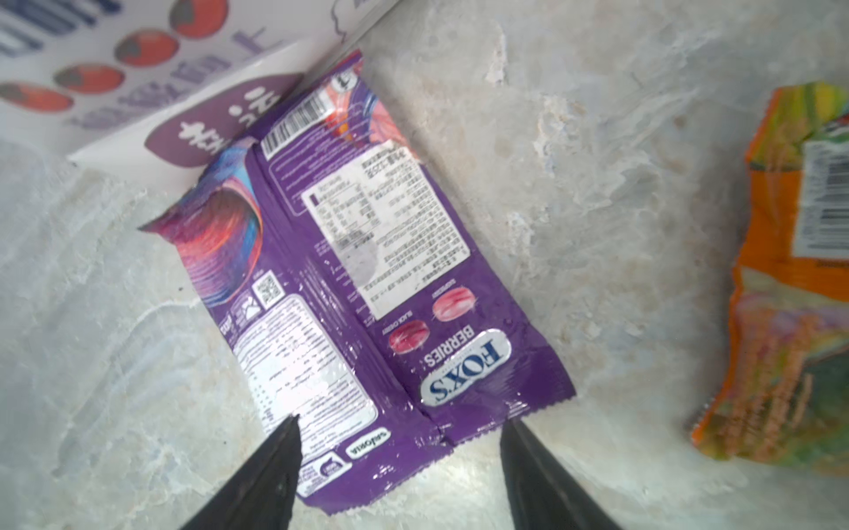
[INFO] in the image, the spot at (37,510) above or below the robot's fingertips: Below
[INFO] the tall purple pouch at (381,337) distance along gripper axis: 4 cm
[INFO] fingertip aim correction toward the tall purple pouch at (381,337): Left 1 cm / up 0 cm
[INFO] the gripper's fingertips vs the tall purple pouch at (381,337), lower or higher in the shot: Lower
